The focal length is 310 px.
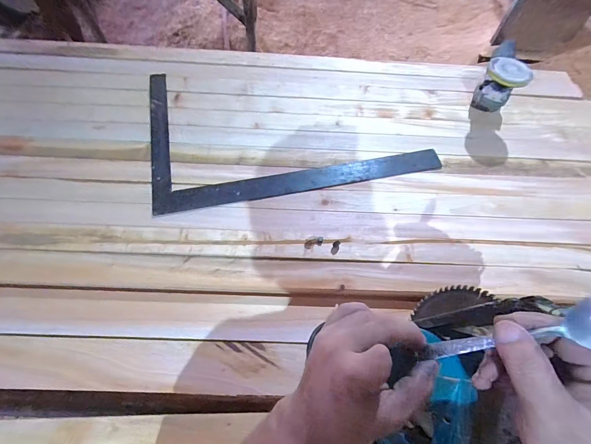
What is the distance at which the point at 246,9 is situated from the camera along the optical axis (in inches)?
56.45

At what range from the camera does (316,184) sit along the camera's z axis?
0.646m

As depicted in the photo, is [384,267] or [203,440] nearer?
[203,440]

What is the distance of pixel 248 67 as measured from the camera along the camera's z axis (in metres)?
0.803

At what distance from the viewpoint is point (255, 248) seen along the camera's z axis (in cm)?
57.8

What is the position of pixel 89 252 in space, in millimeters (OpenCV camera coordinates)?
(-376, 55, 572)

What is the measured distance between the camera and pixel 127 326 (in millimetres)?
553

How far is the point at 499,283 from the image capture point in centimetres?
56.3

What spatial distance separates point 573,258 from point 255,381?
2.013ft

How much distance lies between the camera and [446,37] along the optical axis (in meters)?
2.126

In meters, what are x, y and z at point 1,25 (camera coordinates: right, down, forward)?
(-1.865, -1.246, 1.982)

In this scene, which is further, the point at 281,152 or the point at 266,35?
the point at 266,35

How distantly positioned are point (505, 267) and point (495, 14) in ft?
7.347

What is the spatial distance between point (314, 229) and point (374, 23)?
213.7cm

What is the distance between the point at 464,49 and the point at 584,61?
2.145 ft

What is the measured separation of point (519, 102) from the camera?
772 millimetres

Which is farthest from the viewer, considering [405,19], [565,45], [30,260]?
[405,19]

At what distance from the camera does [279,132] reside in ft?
2.337

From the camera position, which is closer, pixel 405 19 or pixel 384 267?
pixel 384 267

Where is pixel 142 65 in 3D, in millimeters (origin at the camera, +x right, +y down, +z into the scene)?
(-385, -396, 790)

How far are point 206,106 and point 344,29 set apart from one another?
1.849 metres

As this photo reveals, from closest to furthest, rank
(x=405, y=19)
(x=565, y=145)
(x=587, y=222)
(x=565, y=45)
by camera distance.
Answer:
1. (x=587, y=222)
2. (x=565, y=145)
3. (x=565, y=45)
4. (x=405, y=19)

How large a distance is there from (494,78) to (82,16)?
1935 millimetres
